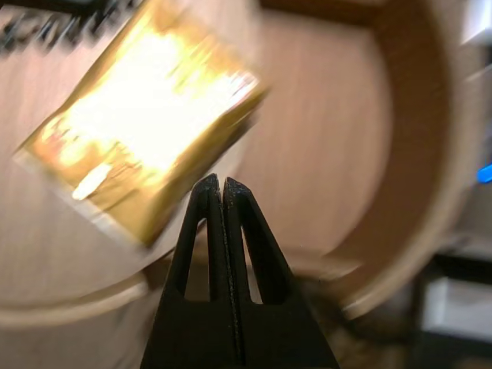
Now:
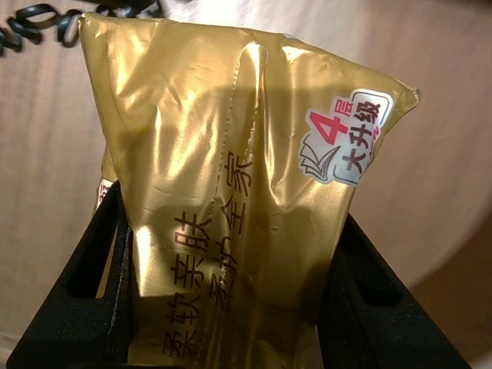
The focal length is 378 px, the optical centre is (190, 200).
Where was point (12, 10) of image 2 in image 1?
[6, 19]
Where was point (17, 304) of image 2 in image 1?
[3, 269]
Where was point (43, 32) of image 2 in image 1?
[30, 35]
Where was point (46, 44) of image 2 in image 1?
[30, 45]
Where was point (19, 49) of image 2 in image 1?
[7, 52]
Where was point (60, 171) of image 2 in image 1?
hidden
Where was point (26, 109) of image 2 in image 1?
[11, 99]
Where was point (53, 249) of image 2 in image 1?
[36, 215]
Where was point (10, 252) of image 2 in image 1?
out of view
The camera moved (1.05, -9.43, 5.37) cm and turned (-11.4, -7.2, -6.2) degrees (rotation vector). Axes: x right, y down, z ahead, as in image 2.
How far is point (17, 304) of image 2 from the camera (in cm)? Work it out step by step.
Match in image 1: (3, 269)
Lens distortion: small
With the camera's turn undone = (3, 269) rotated by (11.4, 7.2, 6.2) degrees = (59, 175)
Disparity in y = 175 − 304 = -129 px
Pixels from centre = 175 − 200 = -25 px
Depth = (focal length × move down − pixels from centre × move ahead) ÷ disparity = (378 × (-9.43) − (-25) × 5.37) ÷ (-129) = (-3564.54 − (-134.25)) ÷ (-129) = -3430.29 ÷ (-129) = 26.6 cm
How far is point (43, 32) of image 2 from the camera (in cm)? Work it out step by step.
Match in image 1: (30, 35)
Lens distortion: small
With the camera's turn undone = (30, 35) rotated by (11.4, 7.2, 6.2) degrees = (92, -70)
Disparity in y = -70 − 32 = -102 px
Pixels from centre = -70 − 200 = -270 px
Depth = (focal length × move down − pixels from centre × move ahead) ÷ disparity = (378 × (-9.43) − (-270) × 5.37) ÷ (-102) = (-3564.54 − (-1449.9)) ÷ (-102) = -2114.64 ÷ (-102) = 20.7 cm
